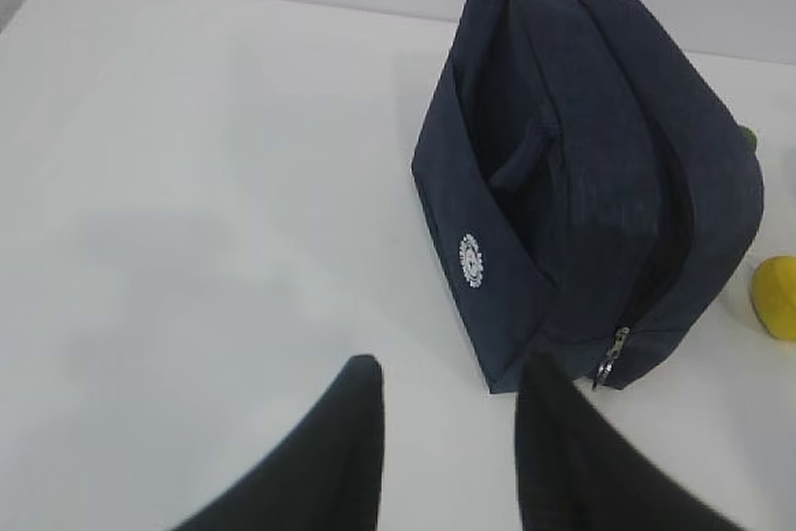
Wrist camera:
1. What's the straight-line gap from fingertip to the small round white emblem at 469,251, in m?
0.276 m
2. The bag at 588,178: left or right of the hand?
Right
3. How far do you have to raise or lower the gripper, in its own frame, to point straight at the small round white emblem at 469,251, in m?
0.078 m down
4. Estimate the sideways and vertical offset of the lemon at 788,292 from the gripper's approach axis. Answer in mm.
225 mm right, 123 mm down
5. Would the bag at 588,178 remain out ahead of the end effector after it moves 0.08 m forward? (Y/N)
Y
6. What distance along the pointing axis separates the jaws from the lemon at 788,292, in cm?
30.4 cm
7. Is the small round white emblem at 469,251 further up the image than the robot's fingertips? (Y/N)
Y
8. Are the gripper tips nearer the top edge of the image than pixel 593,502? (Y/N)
Y
